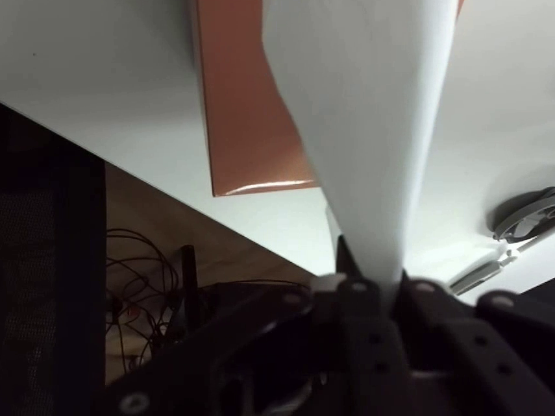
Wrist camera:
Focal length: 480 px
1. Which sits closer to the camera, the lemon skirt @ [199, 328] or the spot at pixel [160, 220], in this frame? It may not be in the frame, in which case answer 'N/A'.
N/A
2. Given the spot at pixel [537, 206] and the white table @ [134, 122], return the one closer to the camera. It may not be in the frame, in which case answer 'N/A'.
white table @ [134, 122]
